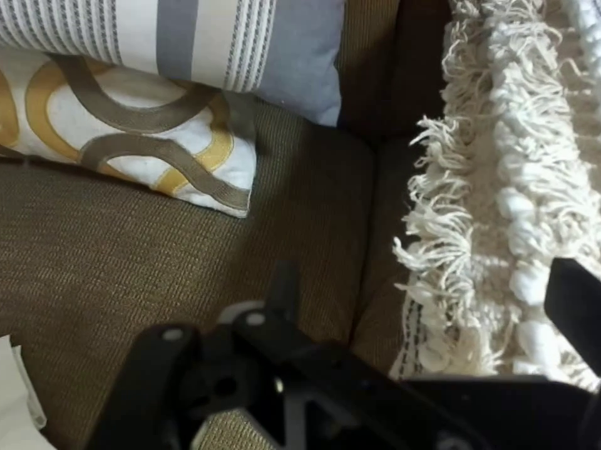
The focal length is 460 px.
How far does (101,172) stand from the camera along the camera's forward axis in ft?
1.473

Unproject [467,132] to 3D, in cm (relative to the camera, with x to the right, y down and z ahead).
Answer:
(9.9, -5.5, 26.7)

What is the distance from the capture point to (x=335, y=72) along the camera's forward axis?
1.242 feet

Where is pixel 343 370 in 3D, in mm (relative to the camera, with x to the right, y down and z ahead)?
(8, 28, 88)

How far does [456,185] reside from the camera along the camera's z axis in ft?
0.778

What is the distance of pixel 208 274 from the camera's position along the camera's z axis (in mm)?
419

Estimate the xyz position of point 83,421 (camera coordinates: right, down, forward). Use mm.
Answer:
(-172, 158, 381)

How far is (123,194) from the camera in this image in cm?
46.1

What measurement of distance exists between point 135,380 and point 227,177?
35.9 centimetres

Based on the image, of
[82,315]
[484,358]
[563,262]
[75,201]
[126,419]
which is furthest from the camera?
[75,201]

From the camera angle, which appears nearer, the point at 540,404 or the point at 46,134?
the point at 540,404

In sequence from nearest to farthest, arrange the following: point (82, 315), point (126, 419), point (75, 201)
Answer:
point (126, 419) → point (82, 315) → point (75, 201)

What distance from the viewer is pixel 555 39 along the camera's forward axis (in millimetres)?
283

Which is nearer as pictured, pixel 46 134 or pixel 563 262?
pixel 563 262

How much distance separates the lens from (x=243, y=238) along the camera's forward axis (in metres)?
0.441

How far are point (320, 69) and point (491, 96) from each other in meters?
0.144

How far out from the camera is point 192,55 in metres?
0.332

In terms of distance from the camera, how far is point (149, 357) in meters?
0.101

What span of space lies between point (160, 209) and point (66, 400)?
0.179 meters

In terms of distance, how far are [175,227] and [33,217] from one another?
0.446 ft

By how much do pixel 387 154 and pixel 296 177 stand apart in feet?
0.474

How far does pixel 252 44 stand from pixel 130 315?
0.806 feet

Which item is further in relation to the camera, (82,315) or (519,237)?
(82,315)
